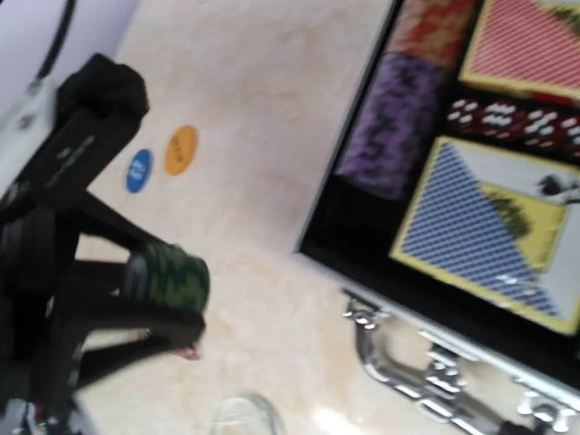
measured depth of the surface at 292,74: 35 cm
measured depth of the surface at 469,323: 18 cm
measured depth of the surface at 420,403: 20 cm
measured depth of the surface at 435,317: 19 cm
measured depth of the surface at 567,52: 18 cm
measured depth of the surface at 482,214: 19 cm
